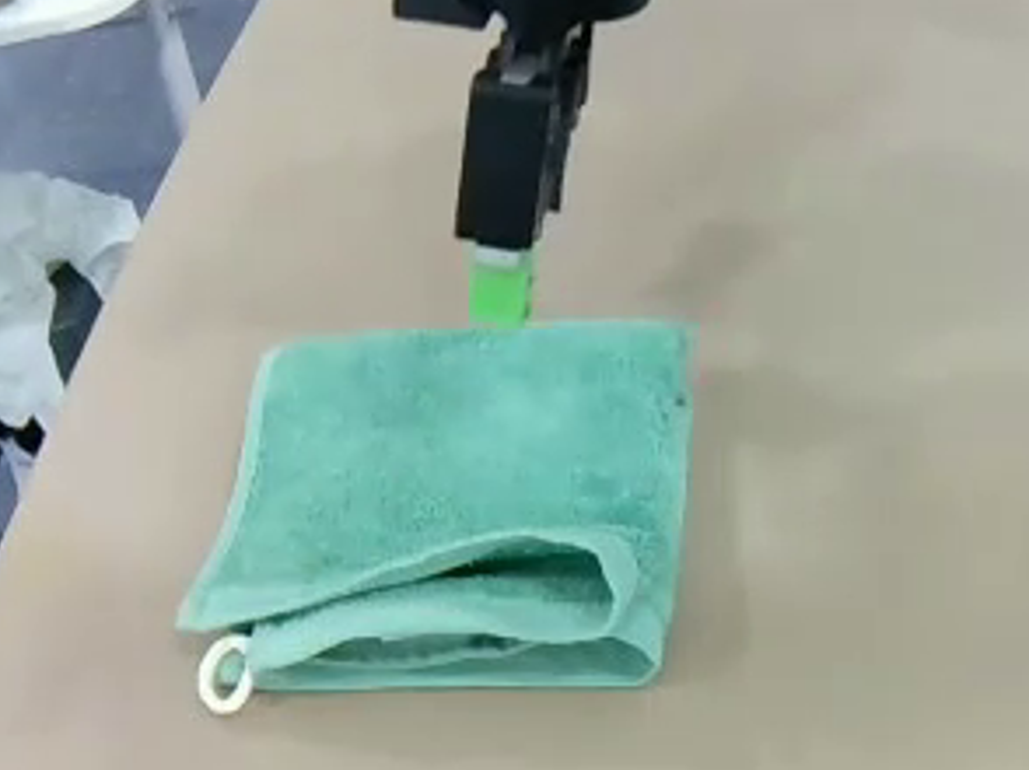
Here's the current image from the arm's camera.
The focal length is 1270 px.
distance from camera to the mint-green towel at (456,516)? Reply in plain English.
The mint-green towel at (456,516) sits about 512 millimeters away.
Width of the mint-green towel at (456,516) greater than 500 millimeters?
nope
